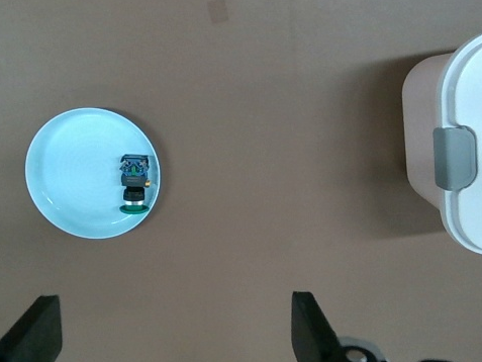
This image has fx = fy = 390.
Relative to the hand, does the blue plate at [70, 178] fall on the left or right?
left
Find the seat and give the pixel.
not in view
